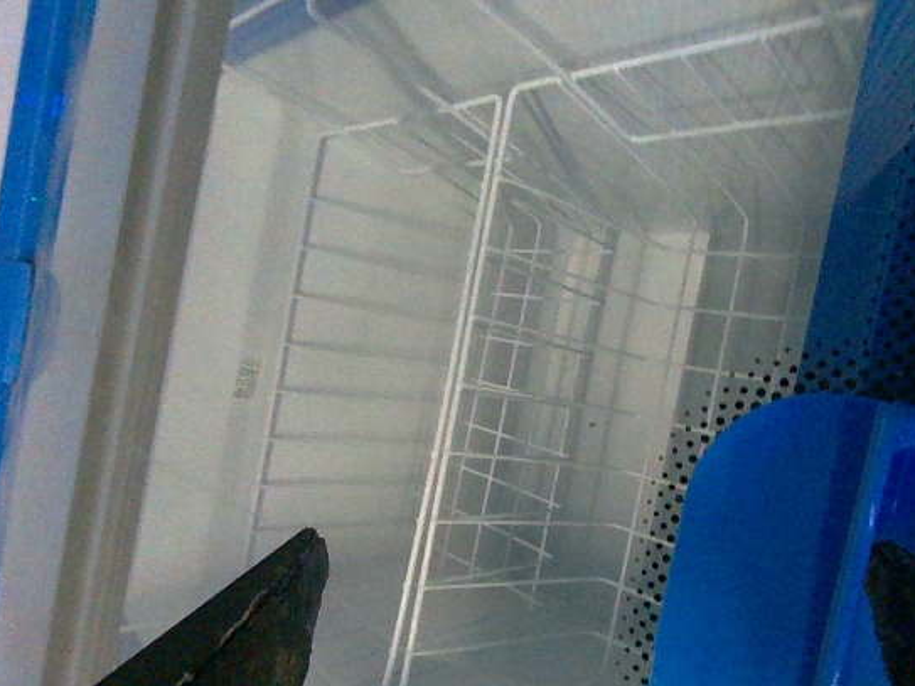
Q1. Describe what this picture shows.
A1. A tilted view looks into a white, box-like interior with empty white wire baskets, with blue parts at the sides and dark gripper fingers at the lower edges.

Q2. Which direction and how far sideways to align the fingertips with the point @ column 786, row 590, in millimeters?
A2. Right: 33 mm.

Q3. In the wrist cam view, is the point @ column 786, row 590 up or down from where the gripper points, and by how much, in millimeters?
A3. Down: 10 mm.

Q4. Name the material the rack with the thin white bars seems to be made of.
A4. White-coated metal wire

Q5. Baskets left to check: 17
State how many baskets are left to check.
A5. There are 17 baskets left to check.

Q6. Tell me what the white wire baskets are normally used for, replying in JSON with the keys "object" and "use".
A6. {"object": "white wire basket", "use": "holding and separating stored items"}

